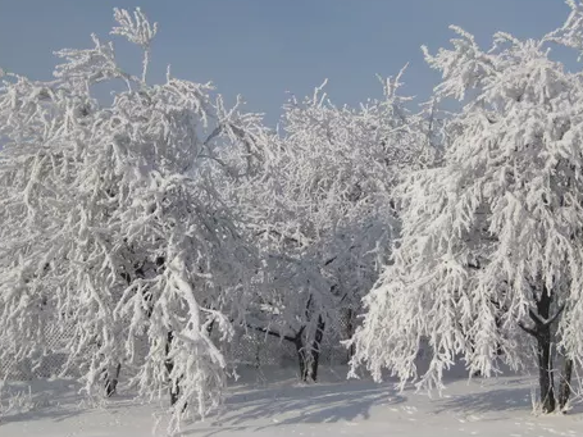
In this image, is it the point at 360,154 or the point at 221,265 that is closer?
the point at 221,265

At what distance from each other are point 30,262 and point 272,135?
15.0 ft

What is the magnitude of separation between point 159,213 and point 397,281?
369 centimetres

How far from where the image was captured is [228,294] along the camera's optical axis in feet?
42.5

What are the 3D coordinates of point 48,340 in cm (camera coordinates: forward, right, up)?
(1439, -443, -223)

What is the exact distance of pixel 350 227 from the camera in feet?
64.9

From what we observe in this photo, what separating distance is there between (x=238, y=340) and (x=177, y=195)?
305 inches

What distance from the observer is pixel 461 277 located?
10.6m

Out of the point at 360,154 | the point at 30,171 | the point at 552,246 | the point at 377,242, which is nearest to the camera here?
the point at 552,246

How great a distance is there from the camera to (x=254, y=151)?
1330 cm

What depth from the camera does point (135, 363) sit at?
15.3 m

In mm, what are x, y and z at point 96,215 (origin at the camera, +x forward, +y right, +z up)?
(12239, -2983, 25)

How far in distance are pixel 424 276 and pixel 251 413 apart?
4.33 m

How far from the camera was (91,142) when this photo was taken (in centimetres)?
1188

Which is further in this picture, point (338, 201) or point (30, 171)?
point (338, 201)

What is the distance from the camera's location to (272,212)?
20432 millimetres

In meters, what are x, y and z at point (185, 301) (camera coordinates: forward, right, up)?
(11.81, -1.60, -1.26)

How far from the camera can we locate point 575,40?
11626 mm

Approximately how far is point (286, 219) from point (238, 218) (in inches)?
274

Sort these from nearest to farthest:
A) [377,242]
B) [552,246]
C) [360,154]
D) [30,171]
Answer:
[552,246] → [30,171] → [377,242] → [360,154]

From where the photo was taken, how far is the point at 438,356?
11.2 metres

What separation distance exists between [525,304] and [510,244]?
88 centimetres

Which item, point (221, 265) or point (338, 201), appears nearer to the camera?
point (221, 265)
